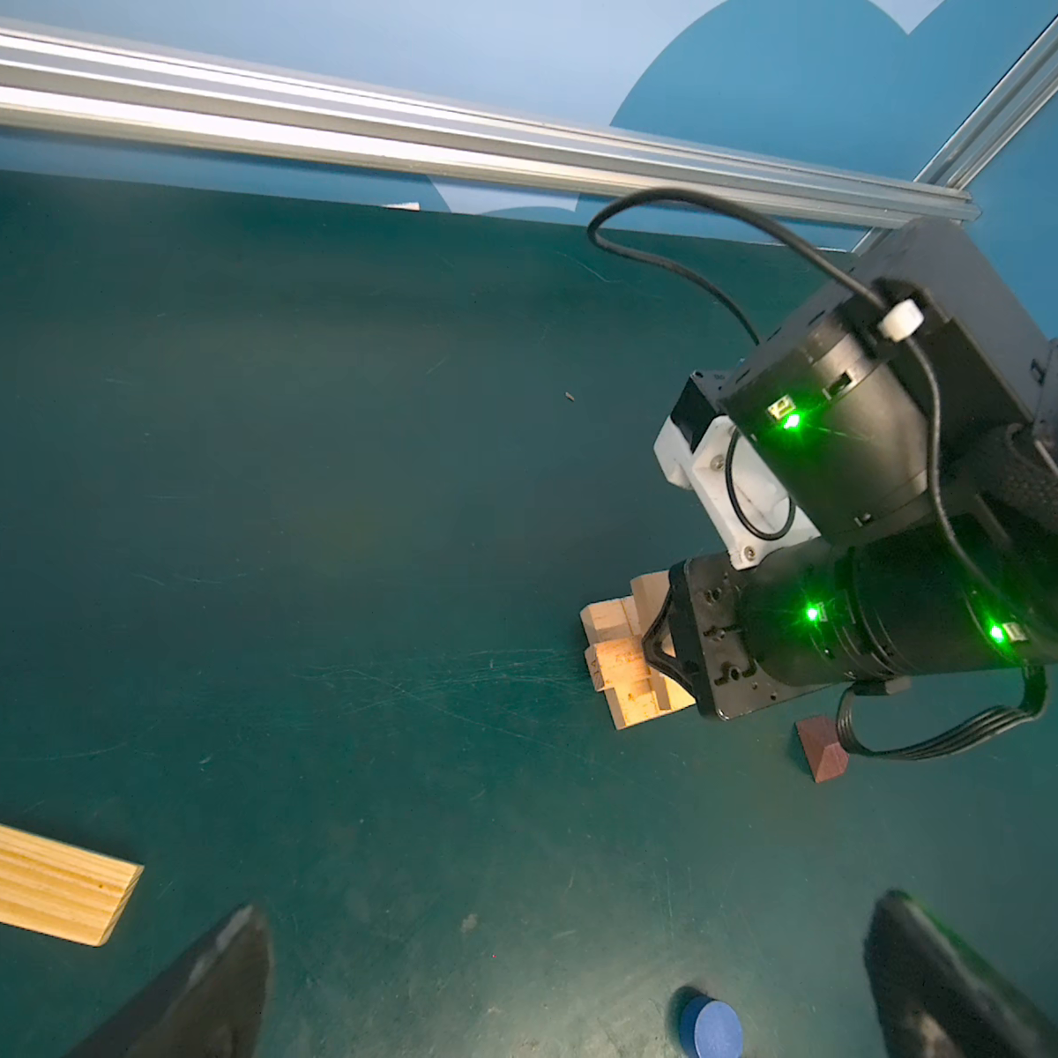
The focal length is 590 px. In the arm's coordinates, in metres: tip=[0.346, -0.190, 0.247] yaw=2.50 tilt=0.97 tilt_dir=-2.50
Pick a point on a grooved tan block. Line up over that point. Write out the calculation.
Grooved tan block: pixel (38, 882)
Going straight down, the gripper lands at: (382, 908)
Error right in the picture ~ -0.137 m
Error up in the picture ~ 0.011 m
Picture right, in the arm's axes = (cos(yaw), sin(yaw)) = (cos(2.50), sin(2.50)) = (-0.801, 0.598)
Picture up, in the arm's axes = (-sin(yaw), cos(yaw)) = (-0.598, -0.801)
Move = error right * picture right + error up * picture up = -0.137 * (-0.801, 0.598) + 0.011 * (-0.598, -0.801) = (0.103, -0.091) m
Target = tip + move = (0.346, -0.190) + (0.103, -0.091) = (0.449, -0.281) m
Length of the move = sqrt(0.103**2 + (-0.091)**2) = 0.137 m
Lined up to begin with (within 0.02 m)? 0.137 >= 0.02, so no
